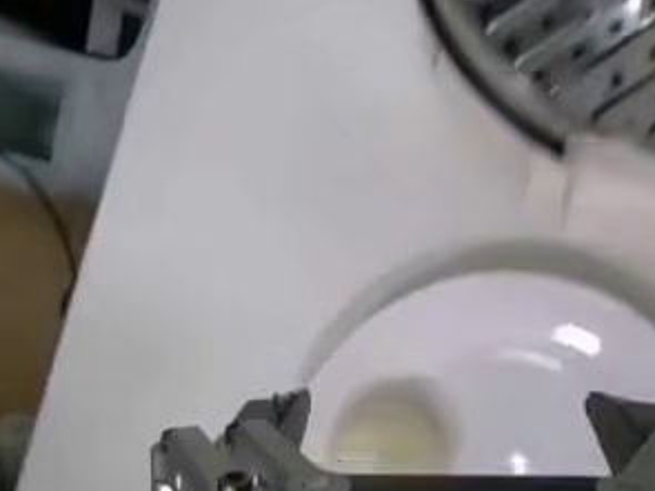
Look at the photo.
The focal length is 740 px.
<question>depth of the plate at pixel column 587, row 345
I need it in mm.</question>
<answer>Looks like 488 millimeters.</answer>
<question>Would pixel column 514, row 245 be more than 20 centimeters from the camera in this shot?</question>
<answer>Yep</answer>
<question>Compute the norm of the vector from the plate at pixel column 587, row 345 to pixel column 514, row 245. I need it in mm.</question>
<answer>About 86 millimeters apart.</answer>
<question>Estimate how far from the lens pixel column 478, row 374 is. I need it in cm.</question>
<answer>Roughly 50.3 centimeters.</answer>
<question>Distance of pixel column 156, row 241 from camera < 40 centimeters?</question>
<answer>Nope</answer>
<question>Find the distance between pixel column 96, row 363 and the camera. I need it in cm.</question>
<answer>About 54.3 centimeters from the camera.</answer>
